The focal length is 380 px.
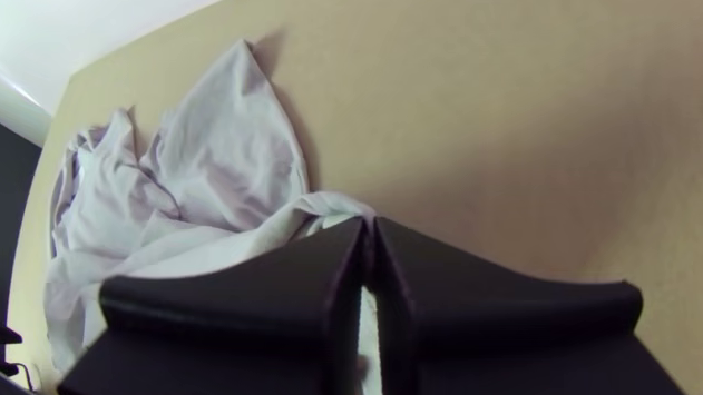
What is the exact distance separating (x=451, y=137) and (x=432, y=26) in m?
0.109

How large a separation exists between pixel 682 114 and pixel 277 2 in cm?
42.1

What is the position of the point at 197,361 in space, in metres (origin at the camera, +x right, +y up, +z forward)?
(-0.018, -0.020, 0.040)

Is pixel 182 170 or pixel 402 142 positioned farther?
pixel 182 170

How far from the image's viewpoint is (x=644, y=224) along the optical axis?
0.600 ft

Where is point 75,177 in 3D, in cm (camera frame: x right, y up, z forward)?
(-43.9, 0.9, 49.5)

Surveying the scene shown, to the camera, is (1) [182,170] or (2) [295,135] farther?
(1) [182,170]

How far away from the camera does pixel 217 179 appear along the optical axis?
1.080 ft

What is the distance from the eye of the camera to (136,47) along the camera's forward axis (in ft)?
1.808

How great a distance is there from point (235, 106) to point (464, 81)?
0.708ft

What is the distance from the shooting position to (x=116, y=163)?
41.8 centimetres

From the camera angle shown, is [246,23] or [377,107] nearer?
[377,107]

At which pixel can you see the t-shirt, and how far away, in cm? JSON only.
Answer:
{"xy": [222, 151], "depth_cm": 34.0}

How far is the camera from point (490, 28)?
0.269m

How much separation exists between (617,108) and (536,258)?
11.6 cm

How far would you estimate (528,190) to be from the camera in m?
0.224

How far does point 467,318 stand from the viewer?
0.129ft

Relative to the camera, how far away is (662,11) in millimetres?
201
